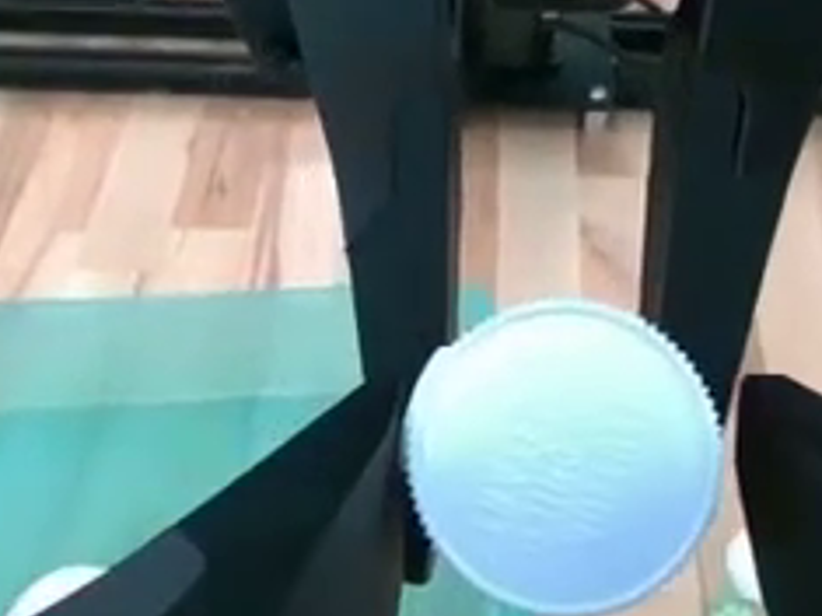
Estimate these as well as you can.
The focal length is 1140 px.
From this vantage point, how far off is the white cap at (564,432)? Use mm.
96
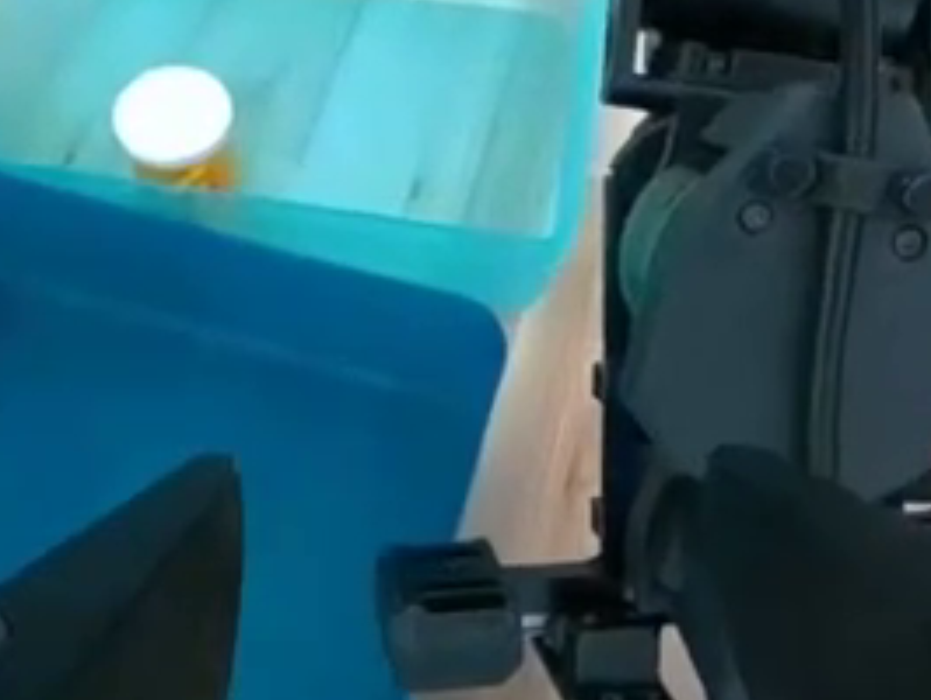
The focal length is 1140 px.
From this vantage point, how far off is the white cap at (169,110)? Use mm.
444
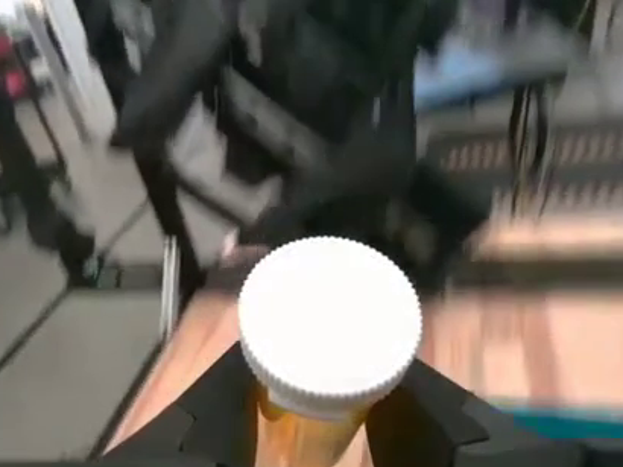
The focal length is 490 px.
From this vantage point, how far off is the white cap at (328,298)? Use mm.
70
